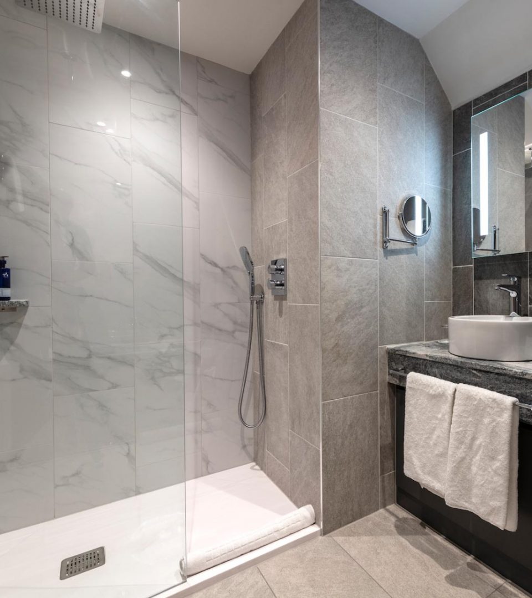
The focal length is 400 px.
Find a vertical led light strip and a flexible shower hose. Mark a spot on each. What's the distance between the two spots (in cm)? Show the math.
Vertical led light strip: pixel (484, 182), depth ~ 201.6 cm
Flexible shower hose: pixel (261, 361), depth ~ 225.3 cm
Offset across the image ~ 148.2 cm
Depth offset = 225.3 - 201.6 = 23.7 cm
Distance = sqrt(offset across the image**2 + depth offset**2) = sqrt(148.2**2 + 23.7**2) = 150.1 cm
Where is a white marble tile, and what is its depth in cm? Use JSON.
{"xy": [90, 196], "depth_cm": 156.0}
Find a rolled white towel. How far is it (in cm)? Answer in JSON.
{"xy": [251, 540], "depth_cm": 166.7}
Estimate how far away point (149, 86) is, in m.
1.60
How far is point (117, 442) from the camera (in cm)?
164.7
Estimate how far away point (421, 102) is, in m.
2.04
